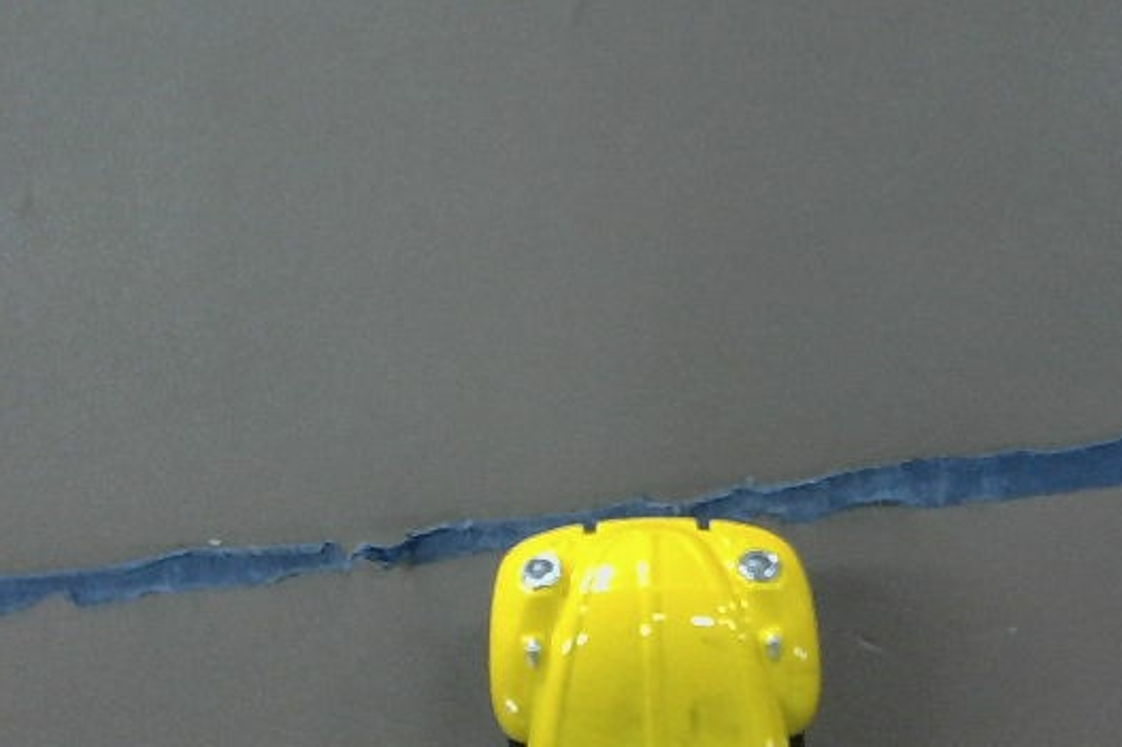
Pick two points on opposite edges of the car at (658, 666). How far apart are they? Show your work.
Actual size ≈ 4.7 cm
Edges: (490, 666), (820, 666)
Apparent size = 820 - 490 = 330 px
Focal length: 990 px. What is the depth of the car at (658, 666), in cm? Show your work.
Distance = focal length * actual size / apparent size = 990 * 4.7 / 330 = 14.1 cm
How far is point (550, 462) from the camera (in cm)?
19.8
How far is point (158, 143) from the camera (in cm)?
21.3
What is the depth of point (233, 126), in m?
0.213
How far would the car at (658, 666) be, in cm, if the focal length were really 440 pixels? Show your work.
Distance = focal length * actual size / apparent size = 440 * 4.7 / 330 = 6.3 cm
